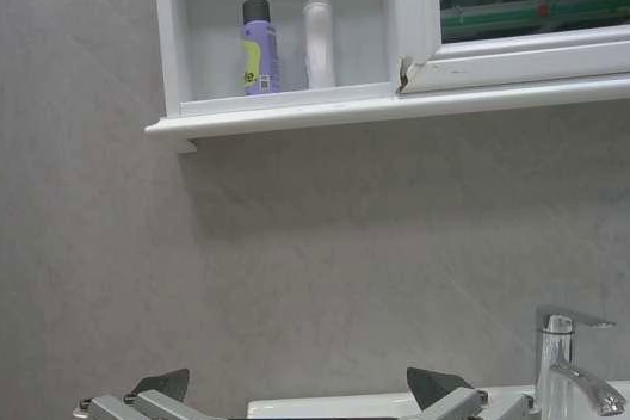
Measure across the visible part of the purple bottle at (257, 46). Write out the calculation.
Physical size ≈ 3.8 cm
Opposite edges: (245, 47), (276, 46)
Apparent size = √((276 - 245)² + (47 - 46)²) = 31 px
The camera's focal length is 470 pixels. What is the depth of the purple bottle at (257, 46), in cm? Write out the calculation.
Distance from the camera = focal length · physical size / apparent size = 470 · 3.8 / 31 = 57.6 cm
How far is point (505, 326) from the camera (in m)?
0.66
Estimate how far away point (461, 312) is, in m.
0.66
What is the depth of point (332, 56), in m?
0.59
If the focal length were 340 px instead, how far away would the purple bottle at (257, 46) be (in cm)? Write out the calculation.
Distance from the camera = focal length · physical size / apparent size = 340 · 3.8 / 31 = 41.7 cm
